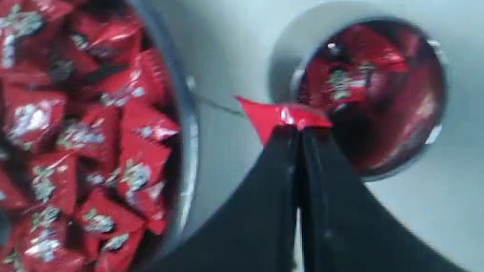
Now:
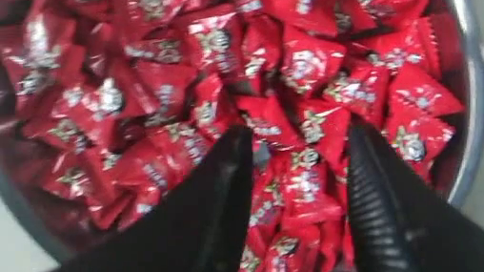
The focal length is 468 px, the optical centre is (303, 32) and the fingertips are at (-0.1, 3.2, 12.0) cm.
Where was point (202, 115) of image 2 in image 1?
out of view
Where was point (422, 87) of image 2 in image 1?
[146, 118]
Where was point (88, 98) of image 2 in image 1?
out of view
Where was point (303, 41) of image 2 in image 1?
[23, 96]
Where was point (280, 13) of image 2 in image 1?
out of view
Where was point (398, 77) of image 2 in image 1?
[125, 113]
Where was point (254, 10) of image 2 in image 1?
out of view
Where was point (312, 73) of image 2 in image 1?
[35, 127]
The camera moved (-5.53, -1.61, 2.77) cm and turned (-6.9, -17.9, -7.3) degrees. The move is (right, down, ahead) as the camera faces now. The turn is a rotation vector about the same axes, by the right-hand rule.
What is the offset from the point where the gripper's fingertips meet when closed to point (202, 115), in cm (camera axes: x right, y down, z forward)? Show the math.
Match in image 1: out of view, so can't triangulate
Depth ≈ 22.6 cm
Right of the camera = (x − centre x) × depth / focal length = (202 − 303) × 22.6 / 468 = -4.9 cm
Down from the camera = (y − centre y) × depth / focal length = (115 − 32) × 22.6 / 468 = 4.0 cm
Offset = (right, down, depth) − fingertips = (-4.9, 4.0, 22.6) − (-0.1, 3.2, 12.0) = (-4.8, 0.8, 10.6) cm
Would the fingertips close on that exact spot? no
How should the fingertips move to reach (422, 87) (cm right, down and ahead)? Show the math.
Match in image 1: (146, 118)
Lens distortion: small
Corrected for the turn = (146, 118) rotated by (6.9, 17.9, 7.3) degrees = (293, 47)
Disparity in x = 293 − 422 = -129 px
Pixels from centre = 293 − 303 = -10 px
Depth = (focal length × move right − pixels from centre × move ahead) / disparity = (468 × (-5.53) − (-10) × 2.77) / (-129) = (-2588.04 − (-27.7)) / (-129) = -2560.34 / (-129) = 19.8 cm
Right of the camera = (x − centre x) × depth / focal length = (422 − 303) × 19.8 / 468 = 5.0 cm
Down from the camera = (y − centre y) × depth / focal length = (87 − 32) × 19.8 / 468 = 2.3 cm
Offset = (right, down, depth) − fingertips = (5.0, 2.3, 19.8) − (-0.1, 3.2, 12.0) = (5.1, -0.9, 7.8) cm
Would the fingertips close on that exact spot? no
